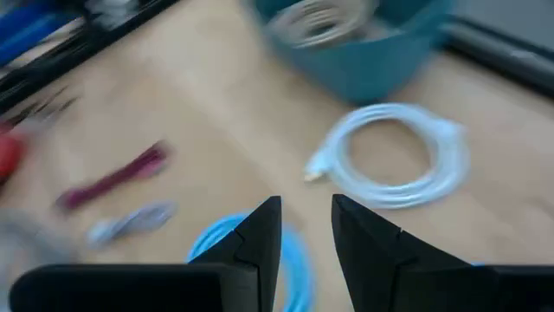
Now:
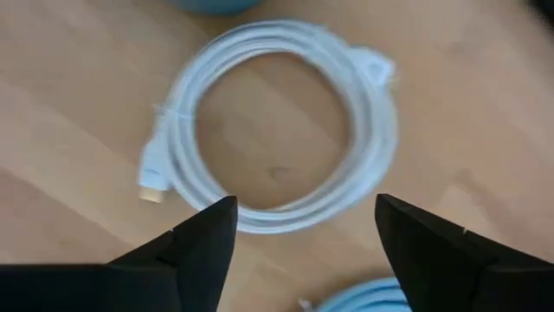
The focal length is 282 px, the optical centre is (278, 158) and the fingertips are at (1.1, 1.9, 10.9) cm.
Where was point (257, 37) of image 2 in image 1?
[377, 110]
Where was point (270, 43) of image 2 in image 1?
[383, 112]
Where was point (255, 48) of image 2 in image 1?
[375, 115]
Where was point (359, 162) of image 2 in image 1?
[438, 171]
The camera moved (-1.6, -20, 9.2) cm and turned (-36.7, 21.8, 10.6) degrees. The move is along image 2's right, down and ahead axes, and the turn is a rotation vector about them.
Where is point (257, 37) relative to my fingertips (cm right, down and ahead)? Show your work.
Same point in image 1: (377, 110)
Lens distortion: small
Corrected for the turn = (377, 110) rotated by (36.7, -21.8, -10.6) degrees = (244, -142)
Shift in y = -142 − 37 = -179 px
Pixels from centre = -142 − 158 = -300 px
Depth = (focal length × move down − pixels from centre × move ahead) ÷ shift = (282 × (-20) − (-300) × 9.2) ÷ (-179) = (-5640 − (-2760)) ÷ (-179) = -2880 ÷ (-179) = 16.1 cm
Right of the camera = (x − centre x) × depth ÷ focal length = (257 − 278) × 16.1 ÷ 282 = -1.2 cm
Down from the camera = (y − centre y) × depth ÷ focal length = (37 − 158) × 16.1 ÷ 282 = -6.9 cm
Offset = (right, down, depth) − fingertips = (-1.2, -6.9, 16.1) − (1.1, 1.9, 10.9) = (-2.3, -8.8, 5.2) cm
Between the fingers? no
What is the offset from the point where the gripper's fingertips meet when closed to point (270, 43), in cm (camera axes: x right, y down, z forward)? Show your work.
Same point in image 1: (383, 112)
Lens distortion: small
Corrected for the turn = (383, 112) rotated by (36.7, -21.8, -10.6) degrees = (252, -138)
Shift in y = -138 − 43 = -181 px
Pixels from centre = -138 − 158 = -296 px
Depth = (focal length × move down − pixels from centre × move ahead) ÷ shift = (282 × (-20) − (-296) × 9.2) ÷ (-181) = (-5640 − (-2723.2)) ÷ (-181) = -2916.8 ÷ (-181) = 16.1 cm
Right of the camera = (x − centre x) × depth ÷ focal length = (270 − 278) × 16.1 ÷ 282 = -0.5 cm
Down from the camera = (y − centre y) × depth ÷ focal length = (43 − 158) × 16.1 ÷ 282 = -6.6 cm
Offset = (right, down, depth) − fingertips = (-0.5, -6.6, 16.1) − (1.1, 1.9, 10.9) = (-1.6, -8.5, 5.2) cm
Between the fingers? no
